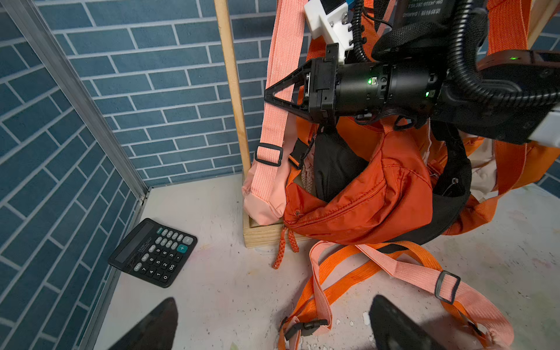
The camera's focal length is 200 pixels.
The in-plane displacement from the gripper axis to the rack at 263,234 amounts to 24 mm left and 195 mm down.
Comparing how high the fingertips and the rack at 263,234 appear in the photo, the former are lower.
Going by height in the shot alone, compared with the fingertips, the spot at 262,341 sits lower.
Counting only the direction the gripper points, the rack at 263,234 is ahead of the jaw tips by 281 mm.
